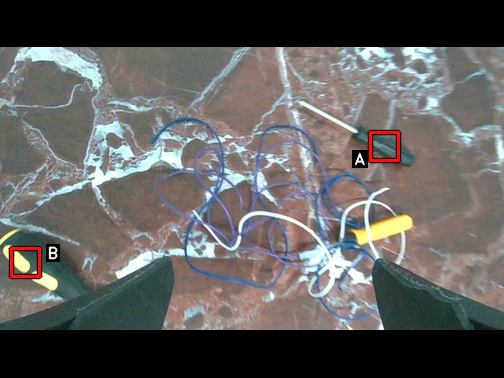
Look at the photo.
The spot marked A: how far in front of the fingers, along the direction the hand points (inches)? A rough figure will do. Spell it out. eight inches
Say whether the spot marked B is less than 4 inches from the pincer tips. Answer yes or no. no
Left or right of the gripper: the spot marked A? right
